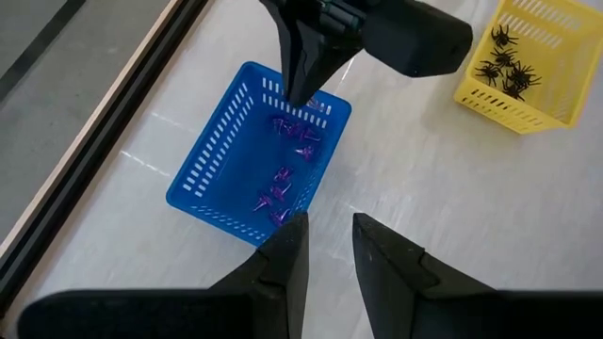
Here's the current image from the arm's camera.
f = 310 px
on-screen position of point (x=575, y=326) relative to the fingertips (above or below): Below.
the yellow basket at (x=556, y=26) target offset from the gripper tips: Right: 0.281 m, up: 0.095 m, forward: 0.291 m.
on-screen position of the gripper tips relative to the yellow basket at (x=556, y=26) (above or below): Below.
